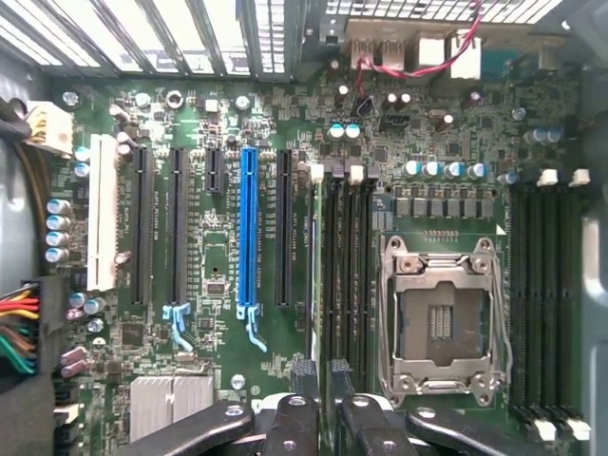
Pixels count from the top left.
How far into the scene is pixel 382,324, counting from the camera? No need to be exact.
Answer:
approximately 22 cm
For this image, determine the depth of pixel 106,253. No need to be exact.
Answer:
approximately 21 cm
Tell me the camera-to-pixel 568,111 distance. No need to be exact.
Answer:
approximately 24 cm
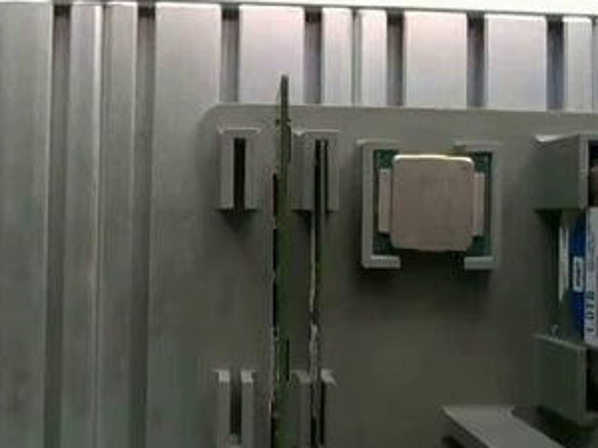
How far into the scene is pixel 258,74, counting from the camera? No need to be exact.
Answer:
approximately 37 cm
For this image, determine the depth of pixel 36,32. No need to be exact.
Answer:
approximately 36 cm
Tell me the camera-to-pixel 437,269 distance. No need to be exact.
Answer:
approximately 38 cm
